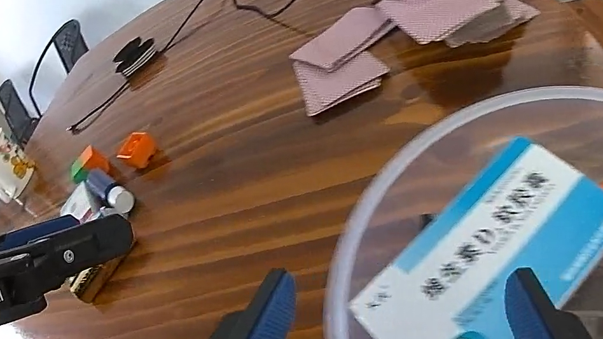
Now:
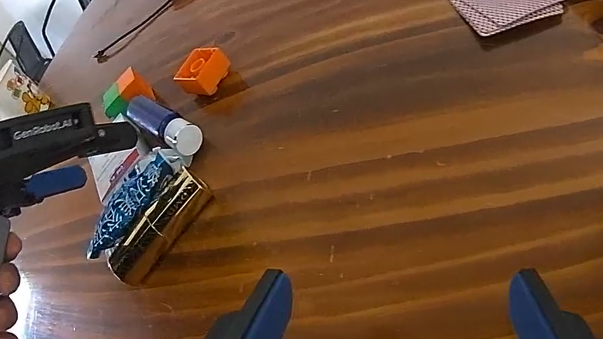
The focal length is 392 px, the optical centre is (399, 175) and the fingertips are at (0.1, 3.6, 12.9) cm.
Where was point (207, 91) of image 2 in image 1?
[139, 166]
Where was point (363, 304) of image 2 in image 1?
[203, 310]
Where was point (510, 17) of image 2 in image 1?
[334, 96]
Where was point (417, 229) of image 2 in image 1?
[241, 261]
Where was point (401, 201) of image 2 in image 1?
[236, 242]
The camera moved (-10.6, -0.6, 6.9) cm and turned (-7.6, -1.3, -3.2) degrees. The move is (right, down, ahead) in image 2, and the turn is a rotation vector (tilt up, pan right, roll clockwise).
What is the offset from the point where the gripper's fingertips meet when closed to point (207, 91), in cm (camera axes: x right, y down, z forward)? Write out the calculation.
Same point in image 1: (139, 166)
Lens distortion: too large to triangulate
Depth by eye ≈ 25.3 cm
Right of the camera ≈ -13.8 cm
Down from the camera ≈ -6.0 cm
From the fingertips = (right, down, depth) - fingertips = (-13.8, -6.0, 25.3) - (0.1, 3.6, 12.9) = (-13.9, -9.6, 12.4) cm
Is that point where the fingertips would close? no
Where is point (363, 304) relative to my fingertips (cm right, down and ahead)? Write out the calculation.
Same point in image 1: (203, 310)
Lens distortion: too large to triangulate
Depth by eye ≈ 16.2 cm
Right of the camera ≈ -1.6 cm
Down from the camera ≈ 5.5 cm
From the fingertips = (right, down, depth) - fingertips = (-1.6, 5.5, 16.2) - (0.1, 3.6, 12.9) = (-1.7, 1.9, 3.3) cm
Is that point where the fingertips would close? no
